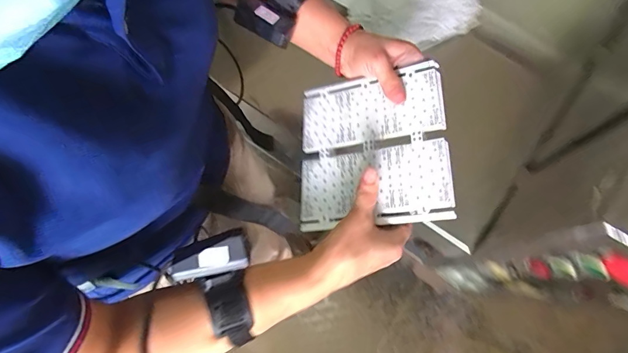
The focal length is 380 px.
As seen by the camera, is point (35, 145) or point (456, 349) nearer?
point (35, 145)

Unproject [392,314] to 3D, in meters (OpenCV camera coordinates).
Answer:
(0.253, 0.445, 1.206)

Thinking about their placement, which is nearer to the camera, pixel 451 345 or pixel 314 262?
pixel 314 262

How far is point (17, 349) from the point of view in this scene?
0.695 ft

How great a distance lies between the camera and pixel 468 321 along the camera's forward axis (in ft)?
3.860

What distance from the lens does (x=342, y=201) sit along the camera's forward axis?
1.327 feet

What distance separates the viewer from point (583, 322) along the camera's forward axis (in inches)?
44.94

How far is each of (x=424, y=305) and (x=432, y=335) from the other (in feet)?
0.295

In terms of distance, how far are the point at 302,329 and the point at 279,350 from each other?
9.9 centimetres

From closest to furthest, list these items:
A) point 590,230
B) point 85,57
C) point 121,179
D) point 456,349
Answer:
point 85,57 < point 121,179 < point 590,230 < point 456,349

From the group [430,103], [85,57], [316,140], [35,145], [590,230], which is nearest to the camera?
[35,145]

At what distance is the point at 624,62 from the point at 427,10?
1.542 feet

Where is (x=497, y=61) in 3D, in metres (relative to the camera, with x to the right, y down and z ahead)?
(0.494, -0.310, 1.011)

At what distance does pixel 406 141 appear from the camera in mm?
398

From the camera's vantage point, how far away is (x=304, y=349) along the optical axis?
118.7 centimetres

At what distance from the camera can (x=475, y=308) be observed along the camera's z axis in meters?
1.180

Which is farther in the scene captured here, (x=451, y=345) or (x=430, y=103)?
(x=451, y=345)

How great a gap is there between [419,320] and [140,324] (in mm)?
1058

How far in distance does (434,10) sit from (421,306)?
2.993 ft

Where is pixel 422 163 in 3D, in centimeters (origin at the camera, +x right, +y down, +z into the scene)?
(11.0, -1.3, 38.0)

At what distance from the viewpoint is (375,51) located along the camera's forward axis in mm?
412

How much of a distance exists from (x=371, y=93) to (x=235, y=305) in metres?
0.273

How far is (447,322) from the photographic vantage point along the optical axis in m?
1.183
